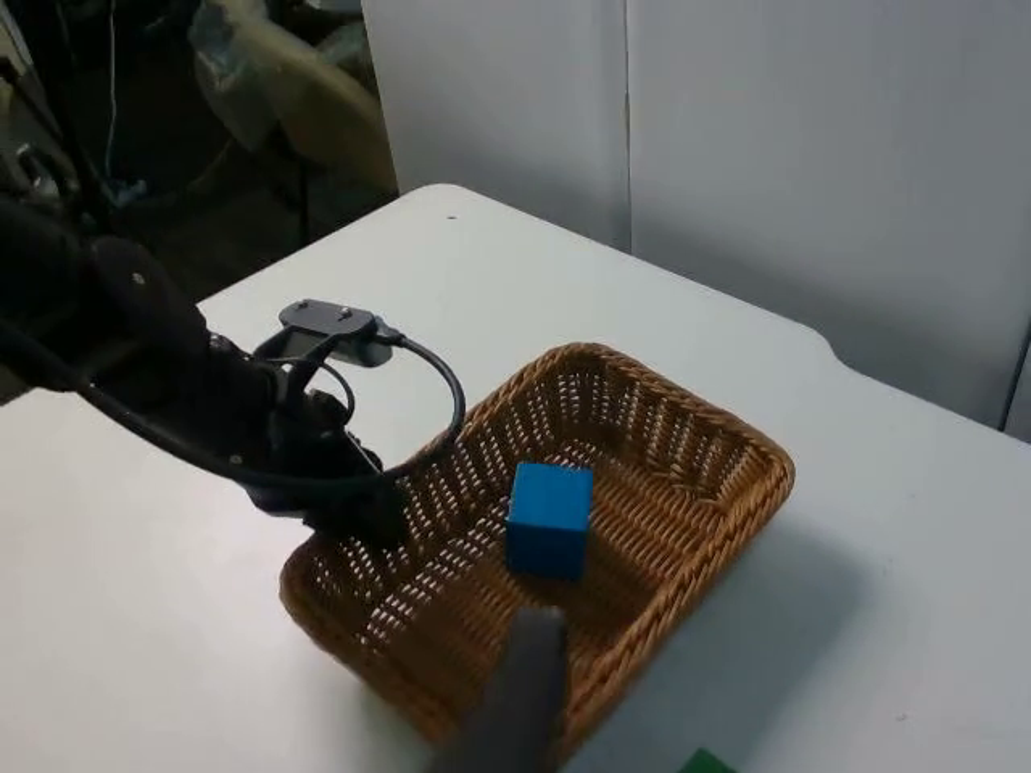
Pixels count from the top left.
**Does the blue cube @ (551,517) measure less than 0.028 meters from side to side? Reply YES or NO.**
NO

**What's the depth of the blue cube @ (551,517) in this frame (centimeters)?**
approximately 61.4 centimeters

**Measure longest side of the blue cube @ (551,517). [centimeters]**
approximately 7.4 centimeters

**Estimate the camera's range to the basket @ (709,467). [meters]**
approximately 0.680 meters

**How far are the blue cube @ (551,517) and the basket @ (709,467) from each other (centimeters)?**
approximately 13.2 centimeters

